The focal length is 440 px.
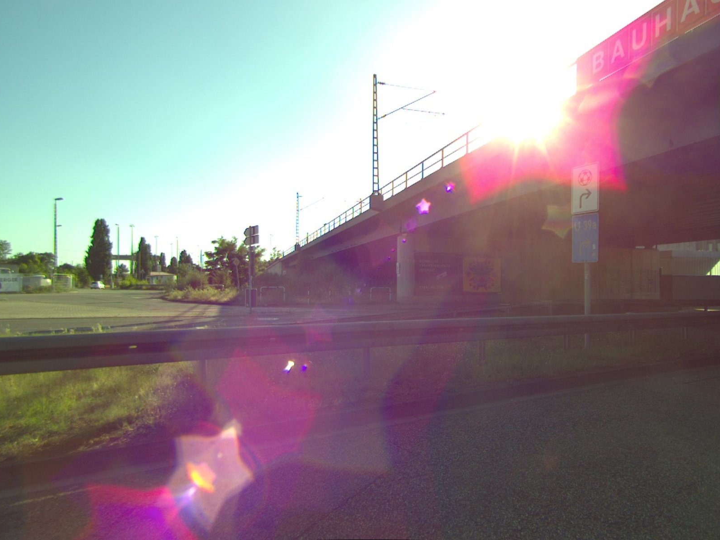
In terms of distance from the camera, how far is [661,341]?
28.2 feet

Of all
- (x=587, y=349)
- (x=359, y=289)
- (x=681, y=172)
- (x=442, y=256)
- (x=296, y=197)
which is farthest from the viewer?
(x=296, y=197)

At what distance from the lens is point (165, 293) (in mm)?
32377

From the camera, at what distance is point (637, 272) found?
132 feet

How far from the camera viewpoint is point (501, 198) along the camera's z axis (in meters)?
19.9

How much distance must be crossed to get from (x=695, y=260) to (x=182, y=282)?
1970 inches

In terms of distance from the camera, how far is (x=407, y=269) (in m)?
30.4

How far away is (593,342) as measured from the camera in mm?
8848

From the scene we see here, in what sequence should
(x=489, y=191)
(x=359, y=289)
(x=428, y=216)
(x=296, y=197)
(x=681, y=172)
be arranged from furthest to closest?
(x=296, y=197) > (x=359, y=289) > (x=428, y=216) > (x=489, y=191) > (x=681, y=172)

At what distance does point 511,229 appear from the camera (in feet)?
106

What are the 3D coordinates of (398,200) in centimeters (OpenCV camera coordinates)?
(257, -445, 2941)

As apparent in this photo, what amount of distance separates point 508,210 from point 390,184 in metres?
7.80

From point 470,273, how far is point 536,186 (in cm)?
1562

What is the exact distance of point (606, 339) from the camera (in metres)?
9.08

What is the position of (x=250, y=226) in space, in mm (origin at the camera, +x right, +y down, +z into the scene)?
(-4559, -1746, 18654)

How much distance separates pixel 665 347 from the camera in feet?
26.8

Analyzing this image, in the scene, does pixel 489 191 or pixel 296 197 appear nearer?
pixel 489 191

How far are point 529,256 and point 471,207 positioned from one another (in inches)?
581

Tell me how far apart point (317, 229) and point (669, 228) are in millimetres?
35444

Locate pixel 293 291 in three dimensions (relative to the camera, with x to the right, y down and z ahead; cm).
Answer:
(-491, 153, 3285)

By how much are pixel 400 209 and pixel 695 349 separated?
2370 cm

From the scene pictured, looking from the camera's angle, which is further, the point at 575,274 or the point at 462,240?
the point at 575,274

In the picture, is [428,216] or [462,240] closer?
[428,216]
